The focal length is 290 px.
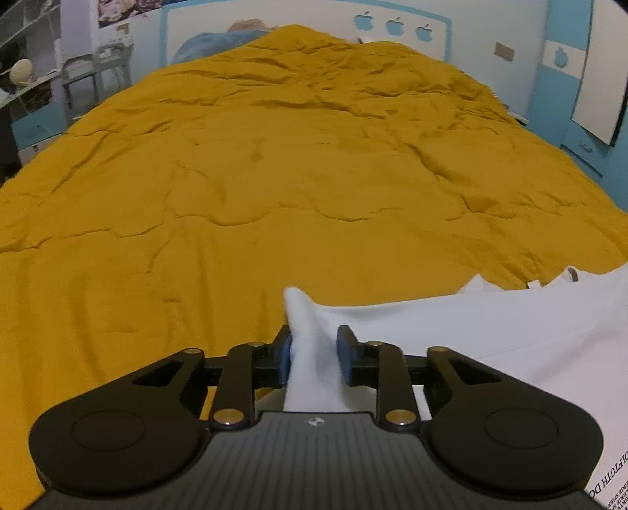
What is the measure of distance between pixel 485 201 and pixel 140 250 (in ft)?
1.337

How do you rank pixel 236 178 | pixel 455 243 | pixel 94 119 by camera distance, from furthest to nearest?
pixel 94 119 → pixel 236 178 → pixel 455 243

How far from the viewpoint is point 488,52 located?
1.263m

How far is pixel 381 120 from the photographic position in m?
0.578

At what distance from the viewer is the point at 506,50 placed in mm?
1233

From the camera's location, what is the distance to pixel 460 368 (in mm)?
83

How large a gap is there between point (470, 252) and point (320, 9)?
1.557m

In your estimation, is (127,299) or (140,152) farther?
(140,152)

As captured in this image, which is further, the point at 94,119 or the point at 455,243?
the point at 94,119

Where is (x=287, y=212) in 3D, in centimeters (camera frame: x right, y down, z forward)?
(-2.7, -4.9, 29.1)

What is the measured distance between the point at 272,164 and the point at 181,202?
137 millimetres

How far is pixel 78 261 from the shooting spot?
0.710 ft

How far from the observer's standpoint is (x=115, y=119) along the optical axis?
0.492m

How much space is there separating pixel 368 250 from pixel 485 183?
0.861ft

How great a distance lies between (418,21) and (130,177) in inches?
65.99

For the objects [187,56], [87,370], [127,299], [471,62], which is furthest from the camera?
[471,62]

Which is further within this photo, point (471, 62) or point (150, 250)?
point (471, 62)

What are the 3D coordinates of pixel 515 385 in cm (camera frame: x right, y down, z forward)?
(5.5, 3.4, 6.1)

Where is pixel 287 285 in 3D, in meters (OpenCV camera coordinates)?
(-0.021, 0.018, 0.220)

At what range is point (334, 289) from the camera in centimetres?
22.1

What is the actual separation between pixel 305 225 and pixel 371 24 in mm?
1558

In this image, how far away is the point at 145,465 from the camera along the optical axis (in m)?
0.040

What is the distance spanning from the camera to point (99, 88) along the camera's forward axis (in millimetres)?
1062
